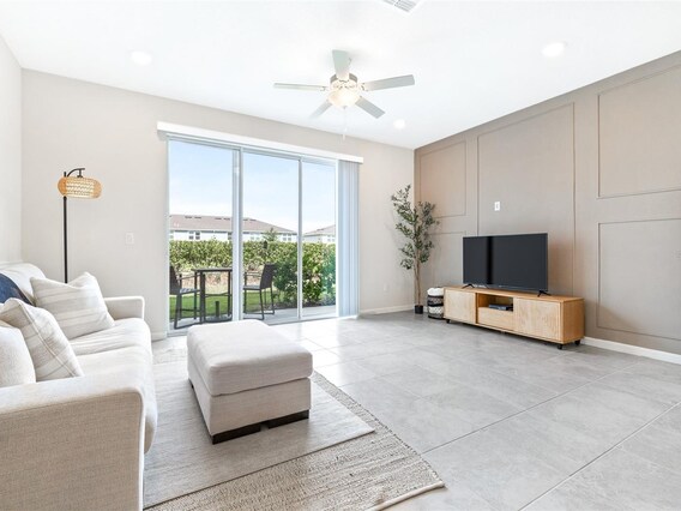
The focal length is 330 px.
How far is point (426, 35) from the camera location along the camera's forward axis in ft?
9.01

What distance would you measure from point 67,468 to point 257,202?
394cm

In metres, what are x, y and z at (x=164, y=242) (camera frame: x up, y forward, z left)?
(0.15, 3.86, 2.08)

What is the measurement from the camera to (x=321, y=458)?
164 cm

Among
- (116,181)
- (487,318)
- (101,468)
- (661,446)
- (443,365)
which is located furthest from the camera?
(487,318)

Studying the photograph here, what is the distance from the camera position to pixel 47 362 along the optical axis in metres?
1.21

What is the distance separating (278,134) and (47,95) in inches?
97.0

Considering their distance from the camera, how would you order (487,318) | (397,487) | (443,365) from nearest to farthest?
(397,487) → (443,365) → (487,318)

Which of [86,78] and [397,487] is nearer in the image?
[397,487]

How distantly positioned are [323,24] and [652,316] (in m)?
4.01

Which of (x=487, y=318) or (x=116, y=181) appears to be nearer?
(x=116, y=181)

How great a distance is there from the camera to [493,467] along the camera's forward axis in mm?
1605

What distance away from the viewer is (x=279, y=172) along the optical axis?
4.83 metres

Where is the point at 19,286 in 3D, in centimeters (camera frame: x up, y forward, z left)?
(-20, 209, 206)

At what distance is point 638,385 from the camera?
2583 millimetres

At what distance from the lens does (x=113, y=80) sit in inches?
136

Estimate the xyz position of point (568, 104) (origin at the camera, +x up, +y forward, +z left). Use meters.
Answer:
(1.72, 3.81, -2.60)

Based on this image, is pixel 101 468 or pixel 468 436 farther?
pixel 468 436

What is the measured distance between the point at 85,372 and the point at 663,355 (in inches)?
180

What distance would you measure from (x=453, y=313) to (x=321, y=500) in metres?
3.69

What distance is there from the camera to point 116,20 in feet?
8.35

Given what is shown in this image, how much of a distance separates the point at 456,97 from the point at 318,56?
178 cm

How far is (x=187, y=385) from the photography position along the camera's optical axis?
2506mm
